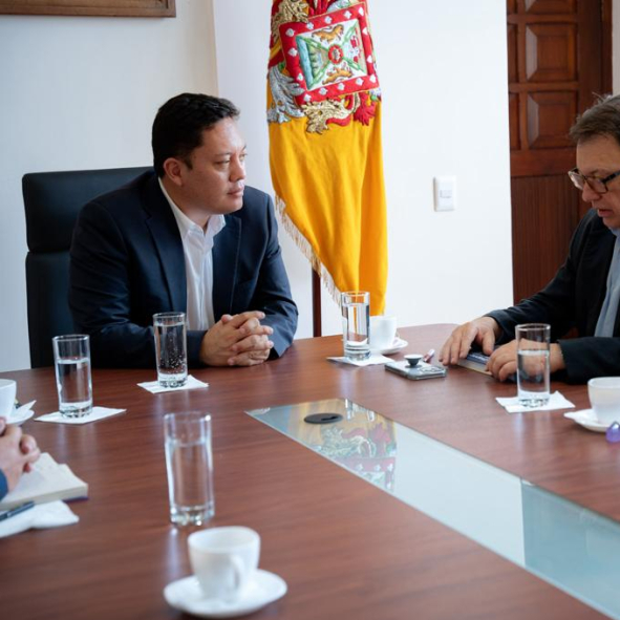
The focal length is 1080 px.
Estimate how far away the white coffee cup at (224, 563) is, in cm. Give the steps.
Edges: (224, 526), (224, 601)
Physical size ≈ 7.6 cm
Size in the image = 601 − 526 = 75 px
Distance from the camera = focal length × physical size ÷ size in the image = 1080 × 7.6 ÷ 75 = 109.4 cm
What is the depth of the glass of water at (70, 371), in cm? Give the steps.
Edges: (70, 334), (75, 418)
Physical size ≈ 15.2 cm
Size in the image = √((75 − 70)² + (418 − 334)²) = 84 px
Distance from the camera = focal length × physical size ÷ size in the image = 1080 × 15.2 ÷ 84 = 195.4 cm
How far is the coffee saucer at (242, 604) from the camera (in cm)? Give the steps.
Edges: (165, 601), (287, 589)
Physical size ≈ 12.5 cm
Size in the image = √((287 − 165)² + (601 − 589)²) = 123 px
Distance from the camera = focal length × physical size ÷ size in the image = 1080 × 12.5 ÷ 123 = 109.8 cm
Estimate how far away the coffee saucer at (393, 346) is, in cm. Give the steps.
Edges: (373, 353), (402, 338)
Physical size ≈ 7.5 cm
Size in the image = √((402 − 373)² + (353 − 338)²) = 33 px
Distance from the camera = focal length × physical size ÷ size in the image = 1080 × 7.5 ÷ 33 = 245.5 cm
